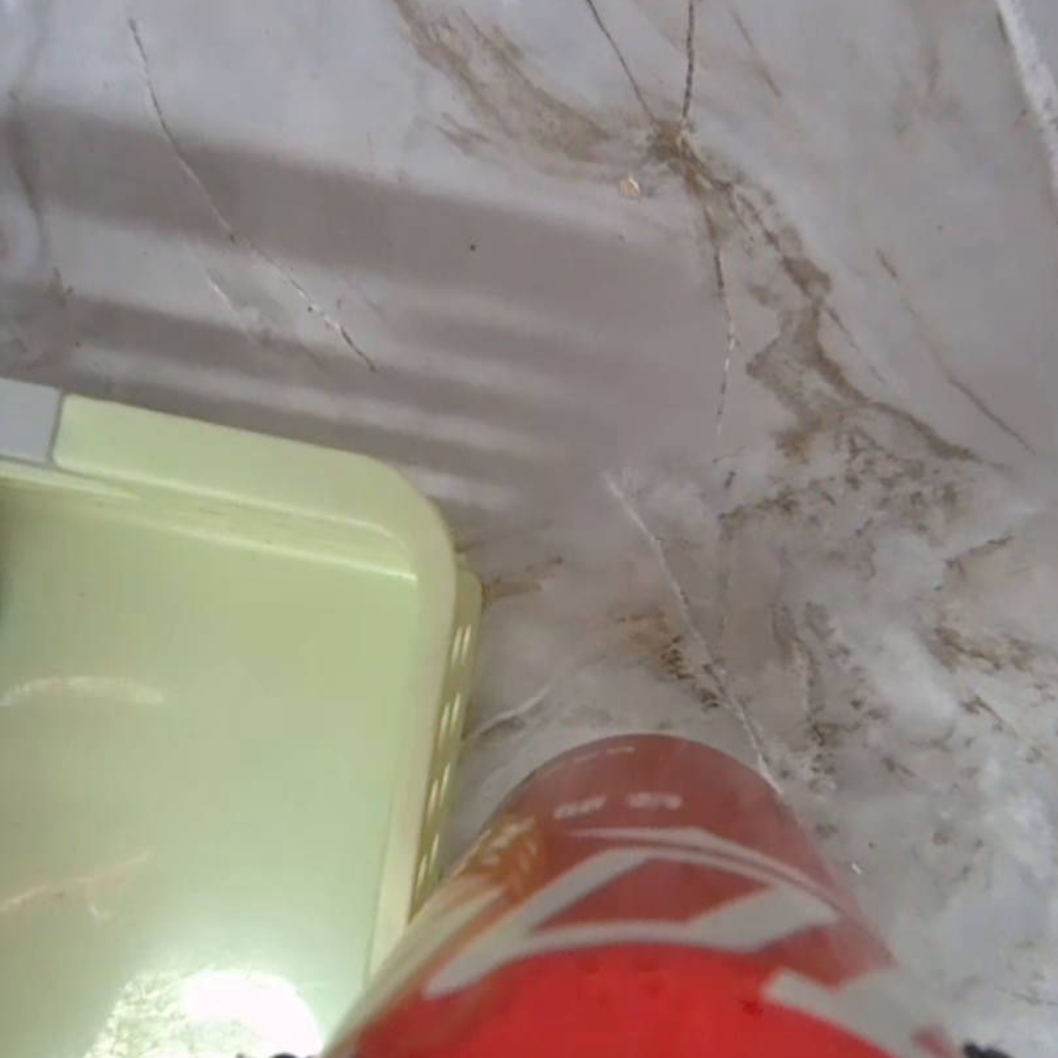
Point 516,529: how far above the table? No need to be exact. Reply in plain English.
Its height is 0 mm.
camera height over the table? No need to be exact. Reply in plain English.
The camera is at 222 mm.
